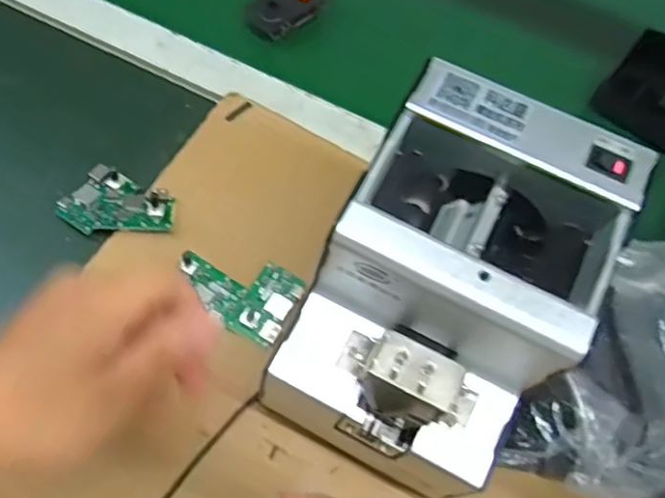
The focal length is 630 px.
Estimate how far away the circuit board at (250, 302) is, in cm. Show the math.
Opposite edges: (178, 262), (289, 314)
Physical size ≈ 8.2 cm
Apparent size = √((289 − 178)² + (314 − 262)²) = 123 px
Distance = focal length × physical size ÷ apparent size = 630 × 8.2 ÷ 123 = 42.0 cm
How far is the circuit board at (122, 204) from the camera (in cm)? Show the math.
Opposite edges: (74, 190), (168, 231)
Physical size ≈ 7.3 cm
Apparent size = √((168 − 74)² + (231 − 190)²) = 103 px
Distance = focal length × physical size ÷ apparent size = 630 × 7.3 ÷ 103 = 44.7 cm
